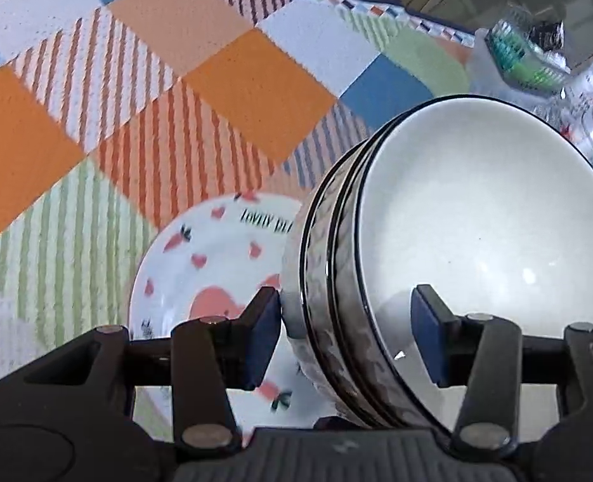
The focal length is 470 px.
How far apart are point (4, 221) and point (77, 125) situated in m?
0.10

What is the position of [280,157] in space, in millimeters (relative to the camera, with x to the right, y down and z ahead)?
(-15, -75, 423)

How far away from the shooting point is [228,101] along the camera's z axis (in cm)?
42.4

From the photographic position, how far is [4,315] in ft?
0.91

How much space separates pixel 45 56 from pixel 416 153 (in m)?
0.36

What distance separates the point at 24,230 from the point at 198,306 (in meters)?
0.14

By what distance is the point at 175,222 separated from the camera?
12.04 inches

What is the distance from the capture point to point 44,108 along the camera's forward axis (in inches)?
13.54

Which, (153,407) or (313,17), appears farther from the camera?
(313,17)

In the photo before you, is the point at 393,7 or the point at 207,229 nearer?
the point at 207,229

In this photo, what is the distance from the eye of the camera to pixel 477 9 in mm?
1063

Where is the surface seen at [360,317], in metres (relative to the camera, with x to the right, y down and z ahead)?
(0.016, 0.020, 0.118)

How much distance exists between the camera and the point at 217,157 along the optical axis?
1.302 ft

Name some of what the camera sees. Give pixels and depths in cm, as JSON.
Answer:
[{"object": "checked tablecloth", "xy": [20, 126], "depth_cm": 32.9}]

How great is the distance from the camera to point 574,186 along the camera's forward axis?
159 millimetres

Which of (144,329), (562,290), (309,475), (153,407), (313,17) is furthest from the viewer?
(313,17)

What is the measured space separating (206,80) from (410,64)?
0.28 meters

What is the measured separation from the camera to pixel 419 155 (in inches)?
6.57
